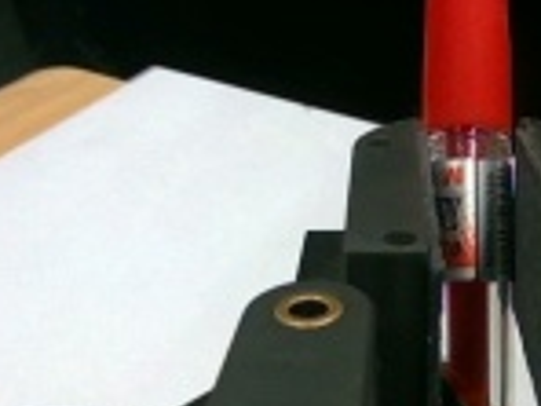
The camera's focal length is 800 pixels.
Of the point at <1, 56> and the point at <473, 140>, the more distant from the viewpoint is the point at <1, 56>.
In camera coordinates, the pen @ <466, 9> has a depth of 9.5 centimetres.
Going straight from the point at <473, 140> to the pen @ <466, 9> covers 1.6 centimetres.
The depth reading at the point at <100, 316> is 38.5 centimetres.
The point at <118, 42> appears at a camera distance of 131.9 centimetres.
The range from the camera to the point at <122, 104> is 56.7 centimetres.
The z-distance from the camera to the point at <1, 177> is 49.0 centimetres.
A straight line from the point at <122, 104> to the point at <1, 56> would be 105.2 centimetres long.
